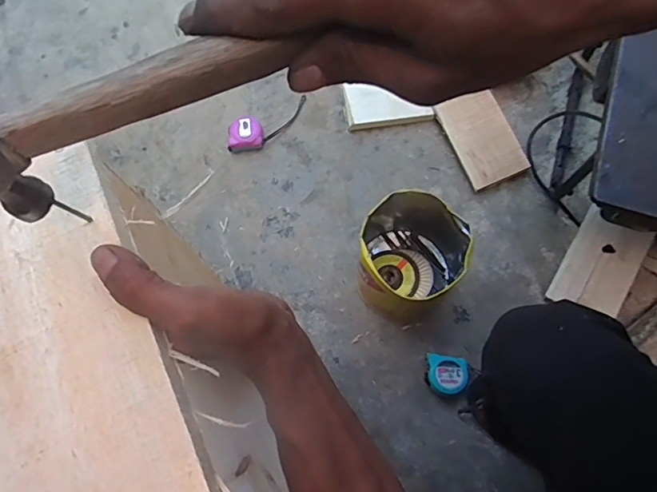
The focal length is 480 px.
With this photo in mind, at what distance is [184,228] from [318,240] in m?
0.229

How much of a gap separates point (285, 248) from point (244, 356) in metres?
0.515

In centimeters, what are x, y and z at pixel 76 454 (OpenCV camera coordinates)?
(-12.9, 10.7, 24.8)

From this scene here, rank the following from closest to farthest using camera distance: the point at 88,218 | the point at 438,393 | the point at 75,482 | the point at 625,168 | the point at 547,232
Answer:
the point at 75,482 → the point at 88,218 → the point at 625,168 → the point at 438,393 → the point at 547,232

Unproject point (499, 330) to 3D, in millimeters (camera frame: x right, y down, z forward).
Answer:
(143, 70, 404)

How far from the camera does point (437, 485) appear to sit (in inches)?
26.42

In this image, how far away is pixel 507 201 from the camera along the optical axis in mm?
808

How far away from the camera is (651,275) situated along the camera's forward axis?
736 mm

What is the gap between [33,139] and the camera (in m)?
0.205

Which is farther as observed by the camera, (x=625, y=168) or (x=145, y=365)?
(x=625, y=168)

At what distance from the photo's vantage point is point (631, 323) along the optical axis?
2.349ft

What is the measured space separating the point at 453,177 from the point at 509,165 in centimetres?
9.1

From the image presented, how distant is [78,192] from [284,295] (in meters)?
0.492

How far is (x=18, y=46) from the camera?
0.948 m

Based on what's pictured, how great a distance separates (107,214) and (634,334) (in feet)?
2.371

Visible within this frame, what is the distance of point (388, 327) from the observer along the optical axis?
2.455 ft

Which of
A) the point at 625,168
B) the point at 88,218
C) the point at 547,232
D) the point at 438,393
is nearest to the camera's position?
the point at 88,218

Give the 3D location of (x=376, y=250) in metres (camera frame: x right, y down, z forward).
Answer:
(0.080, 0.007, 0.811)

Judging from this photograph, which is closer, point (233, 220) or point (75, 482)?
point (75, 482)

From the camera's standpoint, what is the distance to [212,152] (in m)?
0.862

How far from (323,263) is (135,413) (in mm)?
545

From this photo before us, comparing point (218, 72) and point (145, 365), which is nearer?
point (218, 72)

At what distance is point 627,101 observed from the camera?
58.1 centimetres
